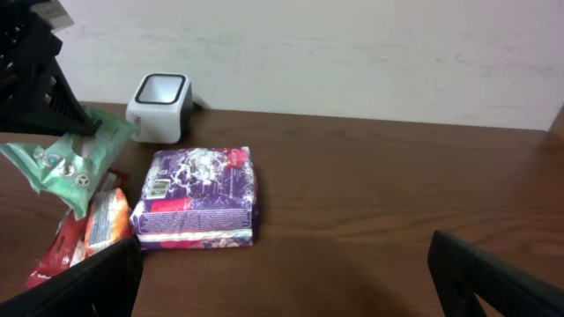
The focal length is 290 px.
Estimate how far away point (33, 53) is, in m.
0.213
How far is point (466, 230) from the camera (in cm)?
33.6
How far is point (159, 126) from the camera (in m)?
0.459
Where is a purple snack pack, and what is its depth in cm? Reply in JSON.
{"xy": [195, 211], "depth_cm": 26.9}
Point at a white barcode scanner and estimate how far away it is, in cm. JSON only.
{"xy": [159, 106], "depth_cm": 45.5}
